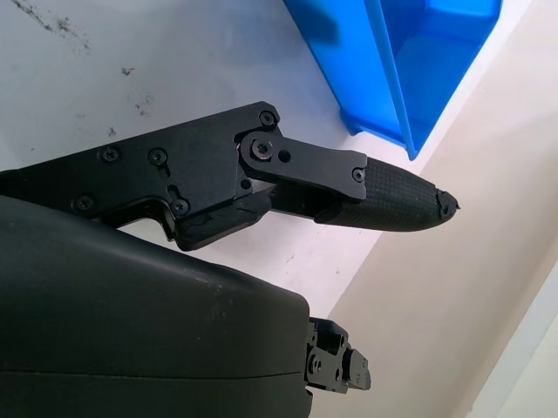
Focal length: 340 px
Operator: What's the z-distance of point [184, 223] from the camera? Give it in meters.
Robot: 0.077 meters
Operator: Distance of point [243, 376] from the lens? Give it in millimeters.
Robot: 71 millimeters
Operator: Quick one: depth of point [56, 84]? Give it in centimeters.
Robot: 13.1 centimeters
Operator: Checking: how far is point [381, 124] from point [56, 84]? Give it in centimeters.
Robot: 21.6 centimeters
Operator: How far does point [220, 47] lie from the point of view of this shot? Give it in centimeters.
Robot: 18.0 centimeters
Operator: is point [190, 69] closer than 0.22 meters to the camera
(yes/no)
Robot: yes
